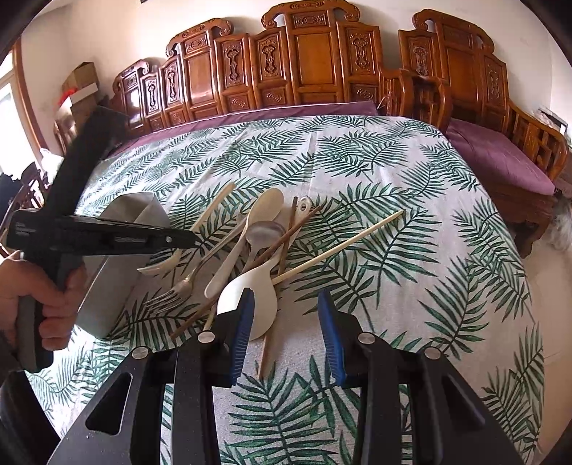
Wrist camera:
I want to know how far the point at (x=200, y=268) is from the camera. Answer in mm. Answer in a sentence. I'd estimate 234 millimetres.
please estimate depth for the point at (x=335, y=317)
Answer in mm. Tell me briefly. Around 97 millimetres.
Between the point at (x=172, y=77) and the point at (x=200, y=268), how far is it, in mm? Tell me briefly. Best guess: 1552 millimetres.
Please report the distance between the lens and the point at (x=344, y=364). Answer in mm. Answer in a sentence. I'd estimate 68 millimetres.
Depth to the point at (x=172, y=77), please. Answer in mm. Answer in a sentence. The camera is 1104 millimetres from the point at (x=172, y=77).
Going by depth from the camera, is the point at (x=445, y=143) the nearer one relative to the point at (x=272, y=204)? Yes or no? No
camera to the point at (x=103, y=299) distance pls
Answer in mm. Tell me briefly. Roughly 179 millimetres from the viewpoint.
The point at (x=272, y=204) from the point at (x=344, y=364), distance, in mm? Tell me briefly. About 221 millimetres.
